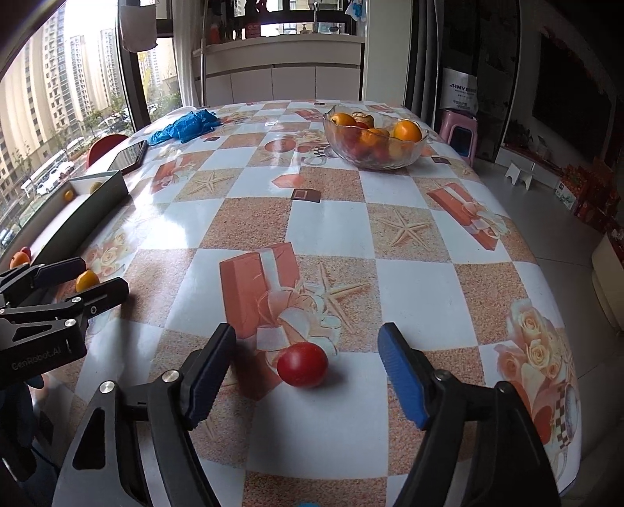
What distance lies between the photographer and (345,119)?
0.743 ft

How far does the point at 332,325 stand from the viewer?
0.416ft

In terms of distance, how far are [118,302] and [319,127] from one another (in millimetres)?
370

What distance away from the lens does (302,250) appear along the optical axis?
0.536 ft

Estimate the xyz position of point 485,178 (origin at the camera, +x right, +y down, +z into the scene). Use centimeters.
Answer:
(144.6, -71.1, 144.1)

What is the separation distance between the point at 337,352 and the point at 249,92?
5.651ft

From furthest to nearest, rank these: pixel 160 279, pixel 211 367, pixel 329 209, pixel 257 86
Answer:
pixel 257 86
pixel 329 209
pixel 160 279
pixel 211 367

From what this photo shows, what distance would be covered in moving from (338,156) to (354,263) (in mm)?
173

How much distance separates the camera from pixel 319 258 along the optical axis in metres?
0.158

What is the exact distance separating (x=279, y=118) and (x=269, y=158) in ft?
0.672

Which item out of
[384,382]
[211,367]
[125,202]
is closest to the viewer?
[211,367]

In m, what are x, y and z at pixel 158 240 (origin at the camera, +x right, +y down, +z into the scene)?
(-0.124, -0.022, 0.174)

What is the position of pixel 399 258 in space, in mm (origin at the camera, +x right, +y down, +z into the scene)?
(65, -5, 157)

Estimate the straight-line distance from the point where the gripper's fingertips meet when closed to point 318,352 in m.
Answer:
0.031

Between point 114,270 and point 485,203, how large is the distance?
14.28 inches

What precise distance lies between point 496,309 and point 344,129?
20.5 cm

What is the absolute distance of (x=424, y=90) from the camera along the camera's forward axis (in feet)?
3.407

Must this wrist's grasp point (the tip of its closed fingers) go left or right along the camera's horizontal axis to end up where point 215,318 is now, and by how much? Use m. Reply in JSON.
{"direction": "left", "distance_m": 0.053}

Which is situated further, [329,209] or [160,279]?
[329,209]

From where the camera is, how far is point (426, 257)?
158 mm

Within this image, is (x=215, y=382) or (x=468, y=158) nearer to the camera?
(x=215, y=382)

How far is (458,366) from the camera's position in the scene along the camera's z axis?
0.345 ft

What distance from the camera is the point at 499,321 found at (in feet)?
0.388

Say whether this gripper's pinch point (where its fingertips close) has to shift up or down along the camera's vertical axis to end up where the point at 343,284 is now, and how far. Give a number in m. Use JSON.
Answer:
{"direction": "up", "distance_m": 0.026}

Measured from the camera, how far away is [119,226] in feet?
0.624

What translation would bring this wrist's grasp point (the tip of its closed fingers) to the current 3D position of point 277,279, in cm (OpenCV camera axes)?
(-1.9, -2.8, 1.8)

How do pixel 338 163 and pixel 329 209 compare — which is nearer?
pixel 329 209
